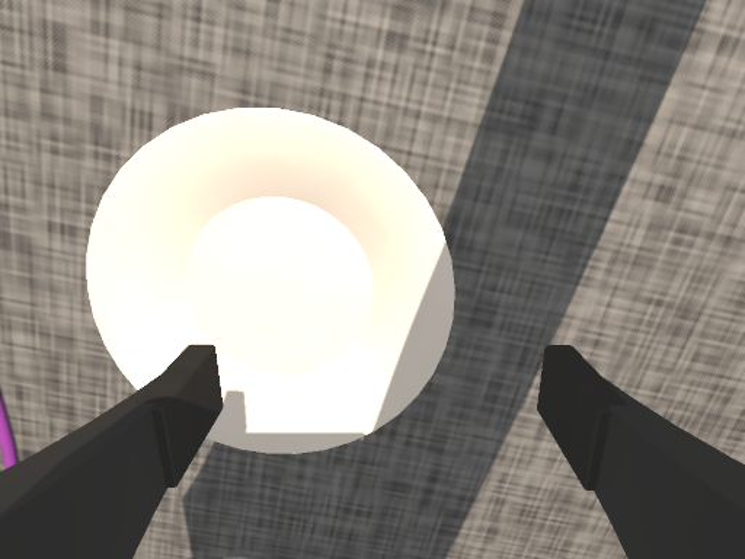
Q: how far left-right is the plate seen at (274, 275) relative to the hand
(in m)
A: Left 0.04 meters.
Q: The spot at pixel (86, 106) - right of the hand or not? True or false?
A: False.
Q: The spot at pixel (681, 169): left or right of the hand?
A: Right.
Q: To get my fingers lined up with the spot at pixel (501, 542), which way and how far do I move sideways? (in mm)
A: Right 65 millimeters.
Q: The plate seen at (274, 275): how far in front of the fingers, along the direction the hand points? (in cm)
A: About 6 centimeters.
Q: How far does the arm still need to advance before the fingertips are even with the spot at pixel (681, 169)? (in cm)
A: About 7 centimeters.
